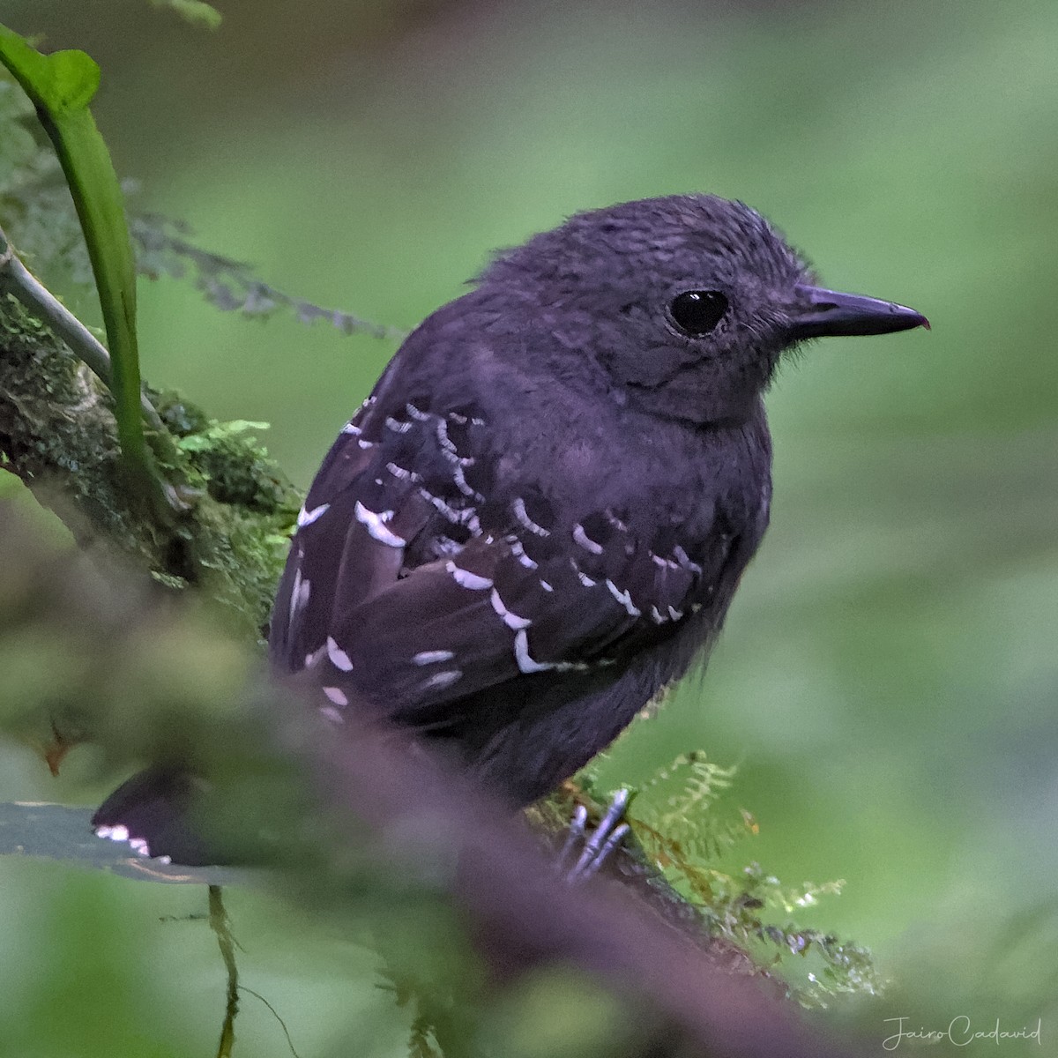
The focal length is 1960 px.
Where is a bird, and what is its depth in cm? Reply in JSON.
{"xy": [555, 486], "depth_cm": 24.5}
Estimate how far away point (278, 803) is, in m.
0.134
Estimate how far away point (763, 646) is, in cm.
32.0
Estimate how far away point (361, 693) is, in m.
0.223
